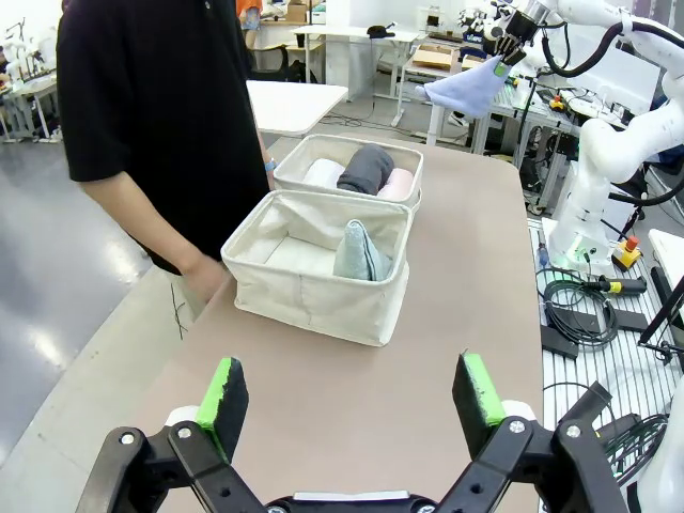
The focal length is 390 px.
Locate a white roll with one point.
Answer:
(324, 171)

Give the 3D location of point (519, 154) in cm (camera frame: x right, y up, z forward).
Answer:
(117.4, 69.7, 228.7)

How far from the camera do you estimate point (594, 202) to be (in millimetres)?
880

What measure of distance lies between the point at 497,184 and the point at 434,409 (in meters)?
0.72

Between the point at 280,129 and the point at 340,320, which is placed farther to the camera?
the point at 280,129

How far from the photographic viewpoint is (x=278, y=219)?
2.471ft

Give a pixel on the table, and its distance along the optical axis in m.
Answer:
[428, 354], 0.604 m

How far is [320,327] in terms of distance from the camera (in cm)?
61.8

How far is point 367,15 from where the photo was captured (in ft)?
10.95

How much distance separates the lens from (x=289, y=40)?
3.52 meters

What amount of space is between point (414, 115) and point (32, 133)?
15.159 feet

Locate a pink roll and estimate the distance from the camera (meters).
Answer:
[397, 184], 0.821 meters

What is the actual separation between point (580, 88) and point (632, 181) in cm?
69.7

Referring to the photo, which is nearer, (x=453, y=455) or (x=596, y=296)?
(x=453, y=455)

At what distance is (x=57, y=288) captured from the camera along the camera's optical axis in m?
1.87

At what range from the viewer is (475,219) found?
0.89 metres

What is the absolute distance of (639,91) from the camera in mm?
1705

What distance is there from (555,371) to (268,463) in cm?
62.6

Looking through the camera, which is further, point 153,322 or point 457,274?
point 153,322

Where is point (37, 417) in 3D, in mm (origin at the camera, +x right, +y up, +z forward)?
(-1355, -700, 1247)
